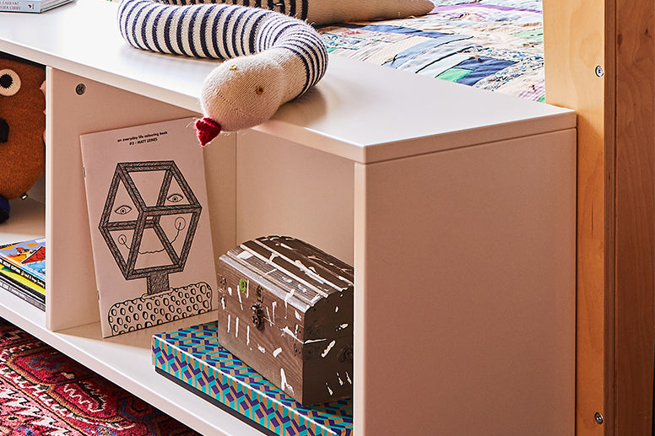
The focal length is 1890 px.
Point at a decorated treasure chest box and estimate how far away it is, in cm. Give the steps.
Position in the image: (289, 317)
Edge pixels: (246, 242), (338, 400)
Apparent span = sqrt((338 - 246)**2 + (400 - 242)**2) = 183 px
True span ~ 22.1 cm
Depth = focal length * true span / apparent span = 1890 * 22.1 / 183 = 228.2 cm
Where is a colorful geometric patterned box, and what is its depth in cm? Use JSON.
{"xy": [255, 395], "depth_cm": 228.7}
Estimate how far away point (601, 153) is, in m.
2.187
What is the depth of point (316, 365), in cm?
224.9
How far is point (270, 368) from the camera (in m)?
2.306
